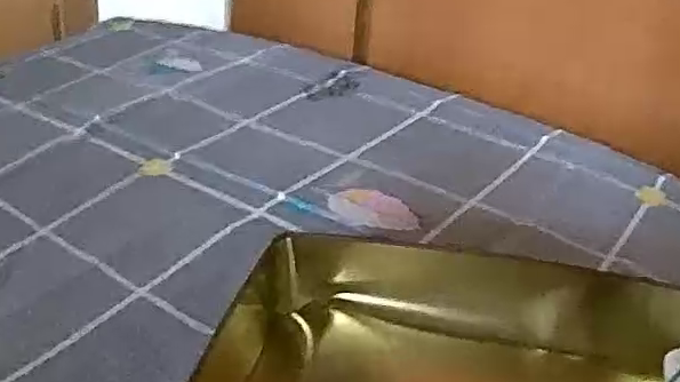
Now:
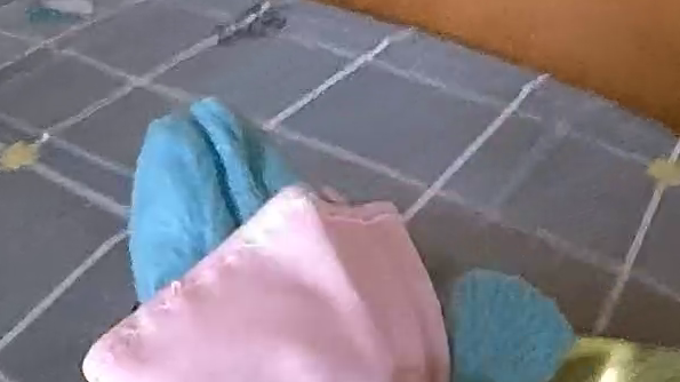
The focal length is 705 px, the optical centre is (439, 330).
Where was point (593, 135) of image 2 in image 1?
[596, 171]
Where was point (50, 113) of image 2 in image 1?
[178, 140]
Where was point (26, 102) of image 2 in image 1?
[157, 131]
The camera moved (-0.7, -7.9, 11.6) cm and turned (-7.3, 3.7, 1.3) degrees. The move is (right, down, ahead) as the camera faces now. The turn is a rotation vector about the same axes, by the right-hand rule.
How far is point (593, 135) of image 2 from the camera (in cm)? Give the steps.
Match in image 1: (596, 171)
Lens distortion: too large to triangulate
Depth by eye ≈ 41.7 cm
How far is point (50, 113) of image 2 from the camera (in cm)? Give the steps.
Match in image 1: (178, 140)
Lens distortion: too large to triangulate
Depth by eye ≈ 36.3 cm
